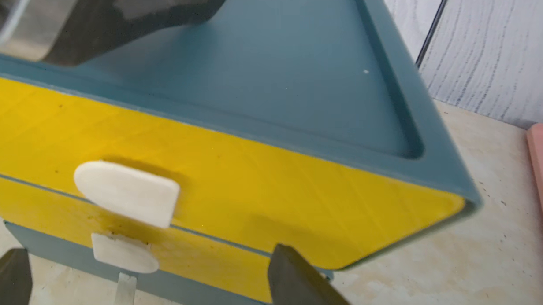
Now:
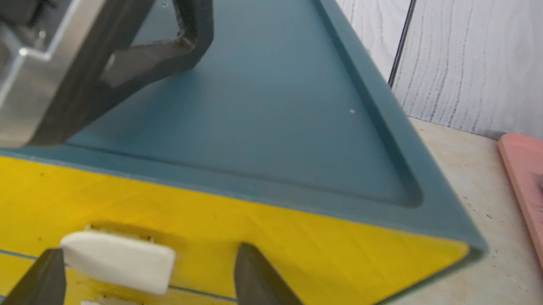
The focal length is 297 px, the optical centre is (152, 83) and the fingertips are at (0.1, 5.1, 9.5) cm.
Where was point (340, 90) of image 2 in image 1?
[356, 52]
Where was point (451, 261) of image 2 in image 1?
[444, 215]
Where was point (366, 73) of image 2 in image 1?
[386, 35]
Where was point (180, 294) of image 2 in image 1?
[183, 234]
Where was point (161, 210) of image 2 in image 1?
[169, 148]
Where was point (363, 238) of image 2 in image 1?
[360, 186]
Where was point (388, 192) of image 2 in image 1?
[391, 145]
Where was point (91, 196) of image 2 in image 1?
[104, 130]
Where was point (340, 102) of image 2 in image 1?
[354, 63]
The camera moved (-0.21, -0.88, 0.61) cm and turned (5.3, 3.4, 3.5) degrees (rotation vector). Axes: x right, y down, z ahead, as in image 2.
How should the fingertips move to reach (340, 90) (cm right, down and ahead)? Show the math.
Match in image 1: (356, 52)
Lens distortion: small, but non-square pixels can throw off triangulation
Depth by eye ≈ 11.3 cm
Right of the camera = (x − centre x) × depth ÷ focal length = (340 − 152) × 11.3 ÷ 297 = 7.2 cm
Down from the camera = (y − centre y) × depth ÷ focal length = (90 − 83) × 11.3 ÷ 297 = 0.3 cm
From the fingertips = (right, down, depth) − fingertips = (7.2, 0.3, 11.3) − (0.1, 5.1, 9.5) = (7.1, -4.8, 1.8) cm
Would closing now pinch that exact spot? no
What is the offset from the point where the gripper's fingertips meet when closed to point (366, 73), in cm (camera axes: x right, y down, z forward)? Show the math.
Match in image 1: (386, 35)
Lens distortion: small, but non-square pixels can throw off triangulation
Depth by eye ≈ 11.4 cm
Right of the camera = (x − centre x) × depth ÷ focal length = (366 − 152) × 11.4 ÷ 297 = 8.2 cm
Down from the camera = (y − centre y) × depth ÷ focal length = (73 − 83) × 11.4 ÷ 297 = -0.4 cm
From the fingertips = (right, down, depth) − fingertips = (8.2, -0.4, 11.4) − (0.1, 5.1, 9.5) = (8.1, -5.5, 1.9) cm
Would closing now pinch that exact spot? no
